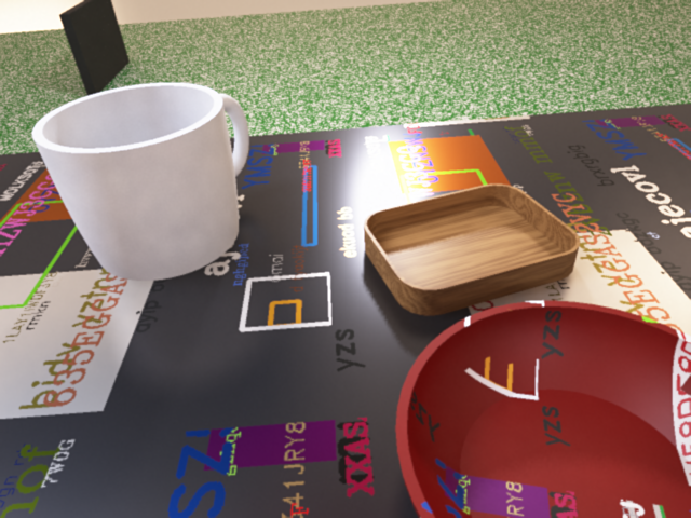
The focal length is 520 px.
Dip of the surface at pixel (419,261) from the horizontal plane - 0 deg
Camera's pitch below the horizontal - 37 deg
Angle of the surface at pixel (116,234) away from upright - 4 deg
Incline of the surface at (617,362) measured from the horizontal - 50 deg
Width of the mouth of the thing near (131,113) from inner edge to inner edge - 90mm
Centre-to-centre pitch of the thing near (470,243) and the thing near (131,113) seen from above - 184mm
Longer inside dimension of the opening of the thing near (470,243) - 100mm
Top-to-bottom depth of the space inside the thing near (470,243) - 15mm
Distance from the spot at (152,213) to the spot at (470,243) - 177mm
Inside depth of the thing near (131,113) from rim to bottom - 79mm
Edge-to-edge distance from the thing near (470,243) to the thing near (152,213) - 79mm
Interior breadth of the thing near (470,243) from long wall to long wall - 77mm
